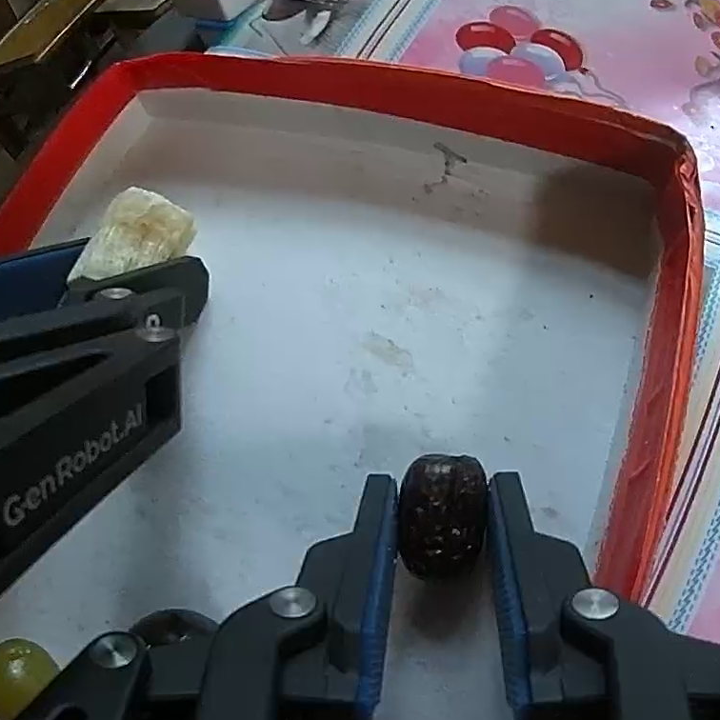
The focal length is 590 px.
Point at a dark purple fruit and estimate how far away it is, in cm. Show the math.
Location: (442, 508)
Edges: (440, 579), (444, 455)
Apparent size = √((444 - 440)² + (579 - 455)²) = 124 px
True size ≈ 2.5 cm
Depth = focal length · true size / apparent size = 590 · 2.5 / 124 = 11.9 cm
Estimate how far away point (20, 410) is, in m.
0.062
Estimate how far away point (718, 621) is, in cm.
11.1
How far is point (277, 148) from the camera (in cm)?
18.4
